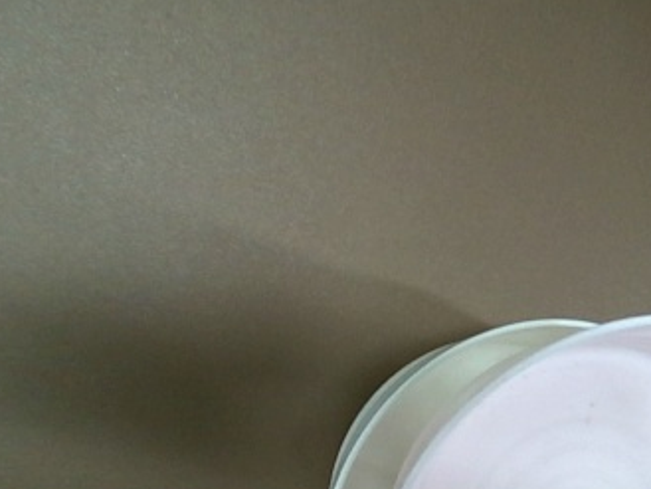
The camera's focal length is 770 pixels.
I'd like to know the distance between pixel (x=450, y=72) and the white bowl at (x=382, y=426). 10.8 cm
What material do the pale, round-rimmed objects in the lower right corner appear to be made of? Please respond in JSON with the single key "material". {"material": "plastic"}
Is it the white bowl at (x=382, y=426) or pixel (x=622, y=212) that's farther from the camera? Pixel (x=622, y=212)
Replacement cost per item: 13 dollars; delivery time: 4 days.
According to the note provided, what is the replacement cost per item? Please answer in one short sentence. The replacement cost is 13 dollars per item.
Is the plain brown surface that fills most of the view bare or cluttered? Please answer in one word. Bare
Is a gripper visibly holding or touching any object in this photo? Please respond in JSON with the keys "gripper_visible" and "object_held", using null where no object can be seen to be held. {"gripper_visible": false, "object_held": null}
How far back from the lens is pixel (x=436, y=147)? 23.6 cm
